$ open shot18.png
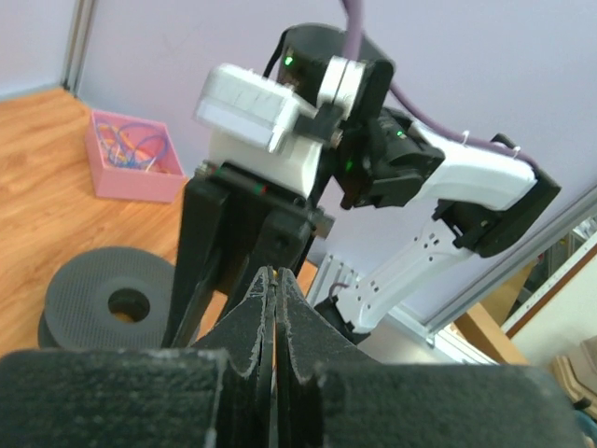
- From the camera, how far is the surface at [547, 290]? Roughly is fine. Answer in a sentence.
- Measured from the camera, the surface at [547, 290] is 231 cm away.
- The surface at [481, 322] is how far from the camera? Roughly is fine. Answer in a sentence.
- Relative to the camera, the surface at [481, 322] sits at a depth of 230 cm.
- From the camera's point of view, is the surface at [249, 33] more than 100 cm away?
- No.
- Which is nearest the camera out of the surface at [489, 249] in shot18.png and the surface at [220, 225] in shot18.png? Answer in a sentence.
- In the depth comparison of the surface at [489, 249] in shot18.png and the surface at [220, 225] in shot18.png, the closer one is the surface at [220, 225] in shot18.png.
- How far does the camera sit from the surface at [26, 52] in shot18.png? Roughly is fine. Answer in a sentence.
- The z-distance from the camera to the surface at [26, 52] in shot18.png is 77 cm.
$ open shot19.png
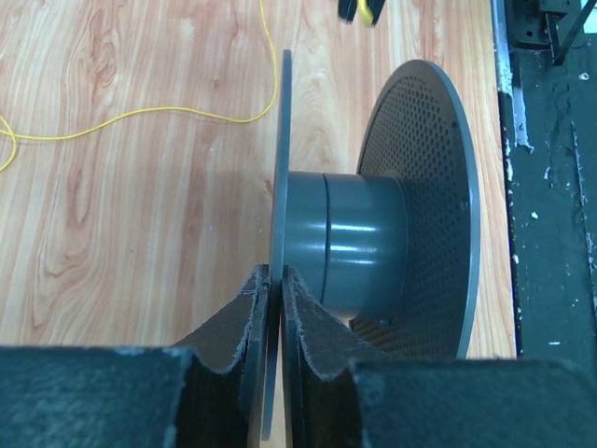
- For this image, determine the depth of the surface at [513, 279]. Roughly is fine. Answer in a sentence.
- Seen from the camera, the surface at [513, 279] lies at a depth of 34 cm.
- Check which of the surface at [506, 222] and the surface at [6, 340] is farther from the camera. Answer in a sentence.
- Comparing the surface at [6, 340] and the surface at [506, 222], the more distant object is the surface at [506, 222].
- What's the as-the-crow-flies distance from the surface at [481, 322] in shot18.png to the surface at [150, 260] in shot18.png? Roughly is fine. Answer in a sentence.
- Between the surface at [481, 322] in shot18.png and the surface at [150, 260] in shot18.png, the distance is 217 cm.
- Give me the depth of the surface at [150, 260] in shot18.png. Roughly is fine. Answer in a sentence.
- The image puts the surface at [150, 260] in shot18.png at a depth of 59 cm.
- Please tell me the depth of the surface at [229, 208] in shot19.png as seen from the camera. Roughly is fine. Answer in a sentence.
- The camera sees the surface at [229, 208] in shot19.png at a depth of 33 cm.
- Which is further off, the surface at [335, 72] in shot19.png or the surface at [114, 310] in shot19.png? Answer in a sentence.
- Depth comparison of the surface at [335, 72] in shot19.png and the surface at [114, 310] in shot19.png: the farther is the surface at [335, 72] in shot19.png.
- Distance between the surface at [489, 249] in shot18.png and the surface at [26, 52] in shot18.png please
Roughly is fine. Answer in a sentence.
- Measured point to point, the surface at [489, 249] in shot18.png and the surface at [26, 52] in shot18.png are 90 cm apart.
